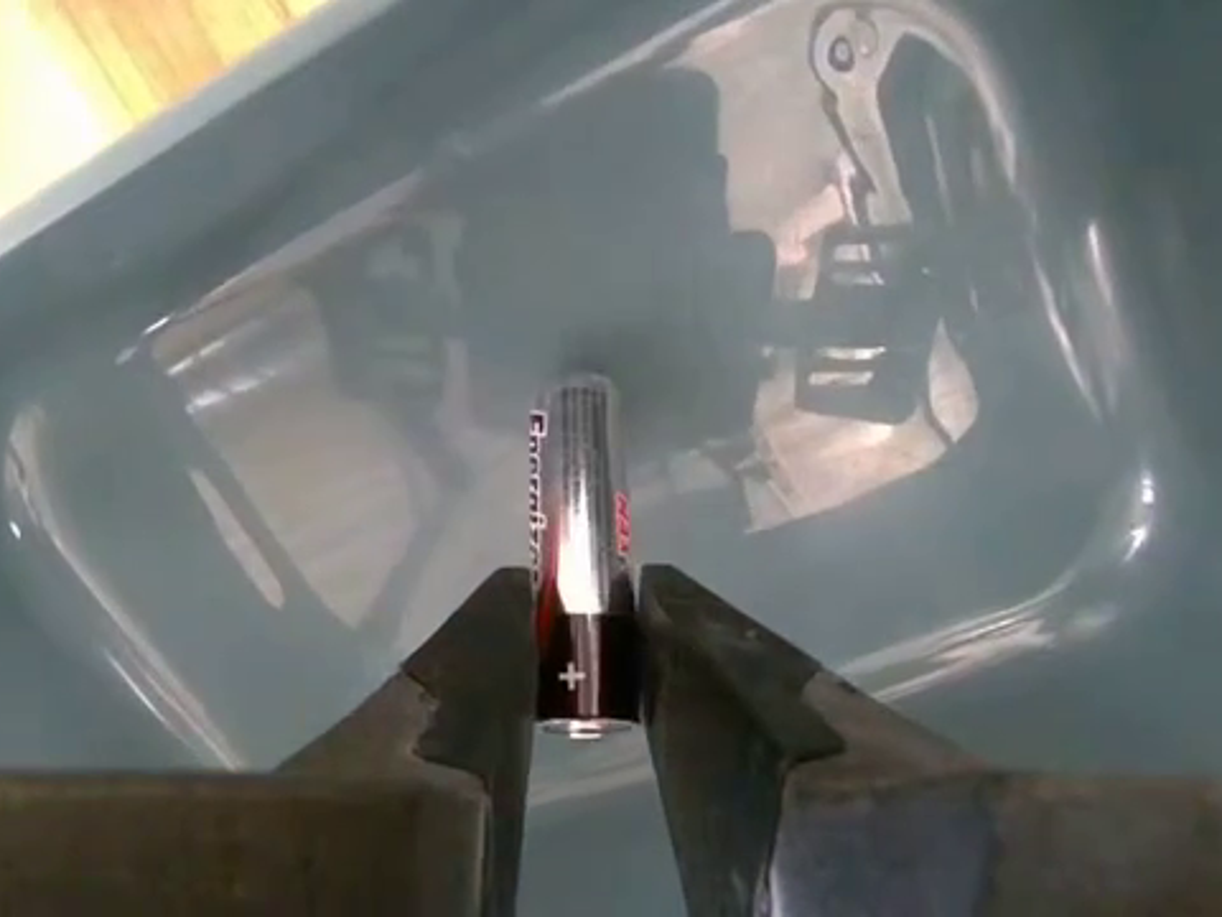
Input: In the real world, how long is the black-and-copper battery at [586, 632]? Report lengths in inches. Roughly is fine.
Output: 2 in
